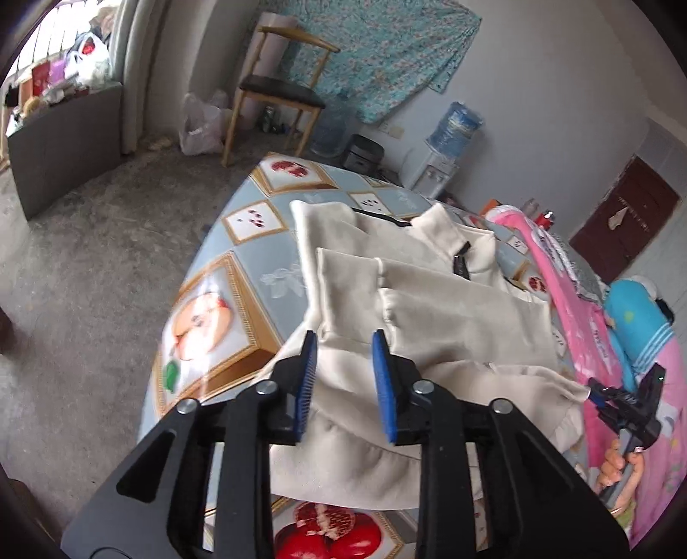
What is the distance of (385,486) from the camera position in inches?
5.04

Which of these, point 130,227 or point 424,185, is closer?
point 130,227

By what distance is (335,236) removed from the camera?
0.29 metres

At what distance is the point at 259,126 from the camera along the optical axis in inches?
59.94

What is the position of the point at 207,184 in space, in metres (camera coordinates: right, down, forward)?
(-0.596, -0.384, 0.986)

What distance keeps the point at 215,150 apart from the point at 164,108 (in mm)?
492

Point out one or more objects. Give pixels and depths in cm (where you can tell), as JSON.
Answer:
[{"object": "bare concrete floor", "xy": [86, 257]}, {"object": "wooden chair", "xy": [279, 86], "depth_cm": 100.2}, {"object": "glossy blue fruit-print cloth", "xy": [223, 275], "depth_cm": 22.8}]

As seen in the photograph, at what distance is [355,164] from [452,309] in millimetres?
1483

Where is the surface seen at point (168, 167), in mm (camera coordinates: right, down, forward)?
(-812, -487, 946)

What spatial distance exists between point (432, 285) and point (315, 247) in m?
0.14

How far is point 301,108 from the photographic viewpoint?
1032mm

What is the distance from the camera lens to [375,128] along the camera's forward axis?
1725 mm

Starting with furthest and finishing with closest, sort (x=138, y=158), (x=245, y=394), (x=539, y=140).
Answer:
(x=539, y=140) > (x=138, y=158) > (x=245, y=394)

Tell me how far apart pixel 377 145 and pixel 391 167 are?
0.35 meters

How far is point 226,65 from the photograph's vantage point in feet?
3.60

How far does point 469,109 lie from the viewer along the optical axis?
4.607 ft

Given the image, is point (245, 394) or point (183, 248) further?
point (183, 248)

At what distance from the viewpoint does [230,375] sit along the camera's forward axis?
0.551 ft
